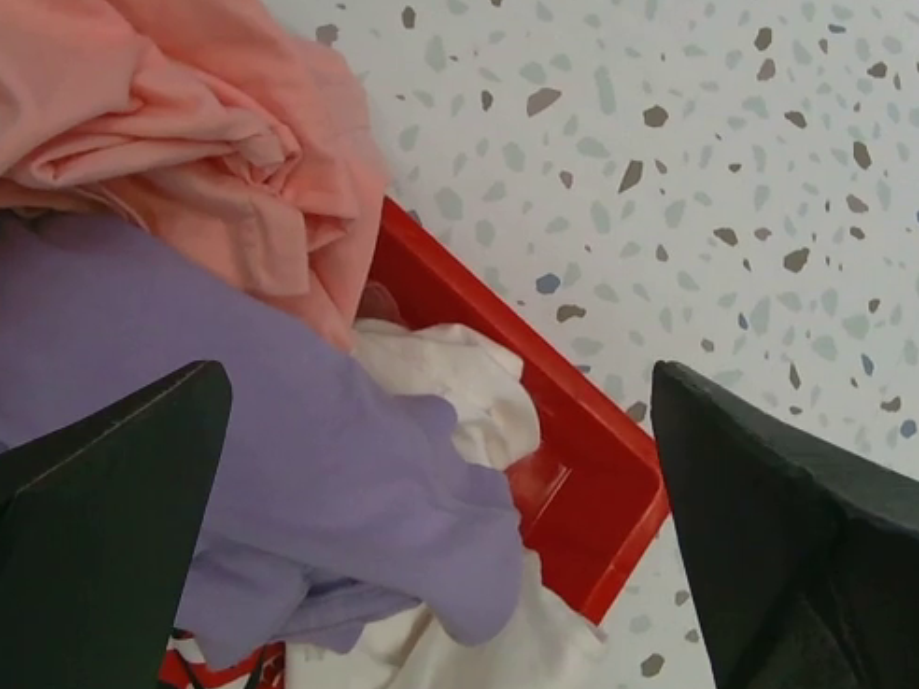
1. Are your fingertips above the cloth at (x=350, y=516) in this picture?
yes
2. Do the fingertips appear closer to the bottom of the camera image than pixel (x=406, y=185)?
yes
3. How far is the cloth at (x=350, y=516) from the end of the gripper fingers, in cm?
10.4 cm
